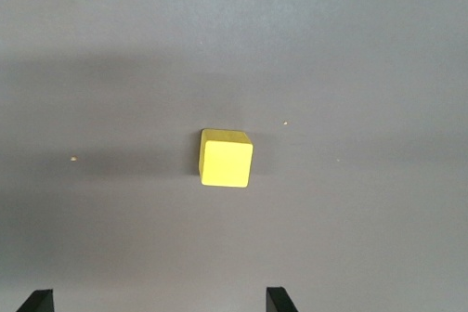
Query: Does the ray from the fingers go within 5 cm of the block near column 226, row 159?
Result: No.
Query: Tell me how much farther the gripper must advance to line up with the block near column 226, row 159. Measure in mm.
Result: 221 mm.
